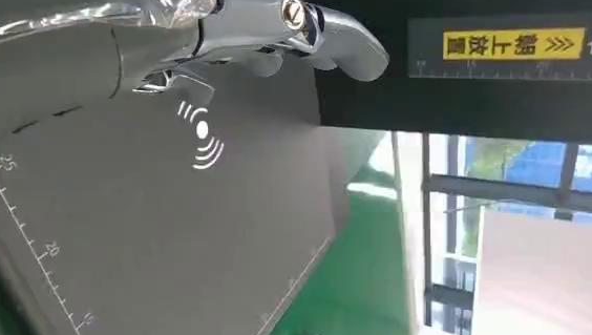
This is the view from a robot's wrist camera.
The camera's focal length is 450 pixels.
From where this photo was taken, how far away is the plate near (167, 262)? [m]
0.288
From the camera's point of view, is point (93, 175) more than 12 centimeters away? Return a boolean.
True
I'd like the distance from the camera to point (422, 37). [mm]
358
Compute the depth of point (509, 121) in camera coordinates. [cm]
34.4
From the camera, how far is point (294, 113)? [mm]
412
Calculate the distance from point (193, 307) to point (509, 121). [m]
0.268
